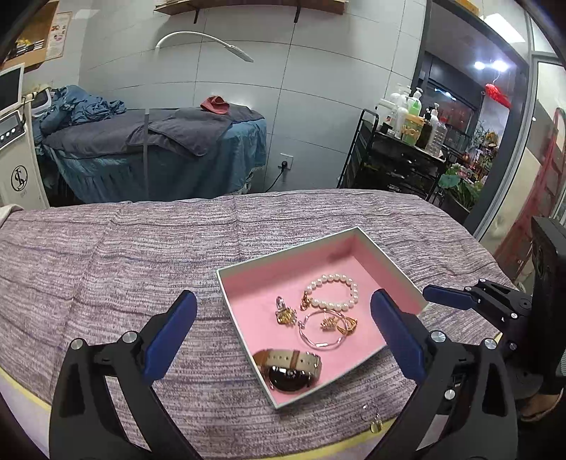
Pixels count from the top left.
what depth is the spot at (138, 227) at
Around 12 inches.
Work out how far the spot at (225, 345) is from the camera's viewpoint.
Close to 8 inches.
Would the spot at (461, 155) be more than 300 inches from the camera in this shot?
no
Is distance camera to the spot at (288, 68) smaller than 20 inches?
no
Can you tell how far the spot at (181, 55) is from the camera?
Estimated at 40 inches.
